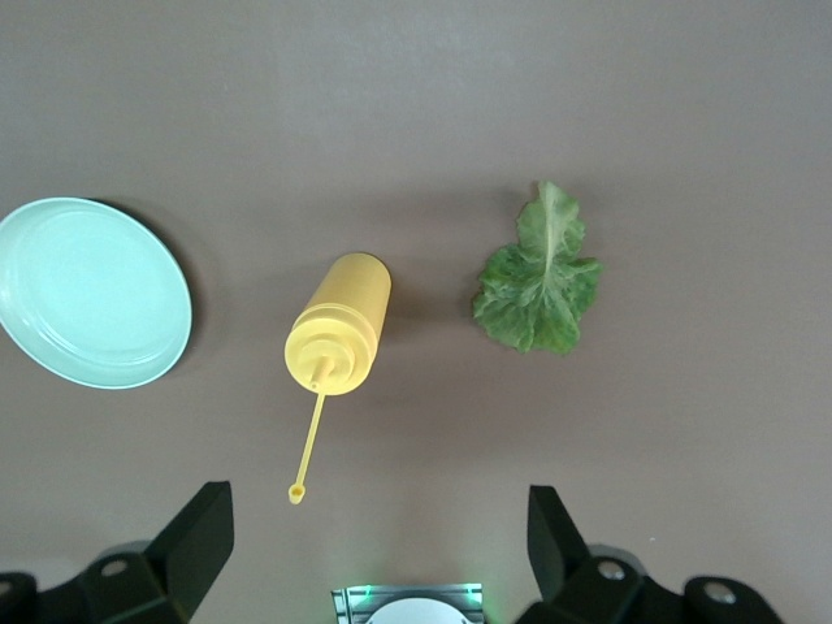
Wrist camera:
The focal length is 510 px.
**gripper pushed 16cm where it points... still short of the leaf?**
yes

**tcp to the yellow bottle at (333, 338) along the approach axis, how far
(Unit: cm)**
approximately 18cm

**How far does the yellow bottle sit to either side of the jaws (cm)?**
left: 5cm

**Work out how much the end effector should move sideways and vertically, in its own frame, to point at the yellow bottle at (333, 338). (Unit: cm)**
left: 5cm and up: 2cm

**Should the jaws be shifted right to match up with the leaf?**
yes

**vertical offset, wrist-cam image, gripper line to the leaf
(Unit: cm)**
up: 4cm

